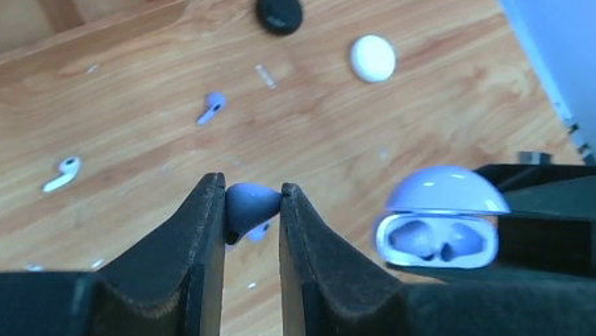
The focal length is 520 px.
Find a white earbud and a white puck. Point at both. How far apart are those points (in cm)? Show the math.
White earbud: pixel (69, 169), depth ≈ 37.6 cm
White puck: pixel (372, 54), depth ≈ 52.1 cm
Gap in the image plane ≈ 27.7 cm
Depth gap = 52.1 - 37.6 = 14.5 cm
Distance = √(gap in the image plane² + depth gap²) = √(27.7² + 14.5²) = 31.3 cm
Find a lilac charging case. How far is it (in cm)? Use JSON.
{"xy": [434, 228], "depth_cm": 20.1}
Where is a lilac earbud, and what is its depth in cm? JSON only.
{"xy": [215, 103], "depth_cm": 44.0}
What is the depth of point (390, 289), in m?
0.074
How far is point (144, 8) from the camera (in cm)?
39.3
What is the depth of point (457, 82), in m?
0.592
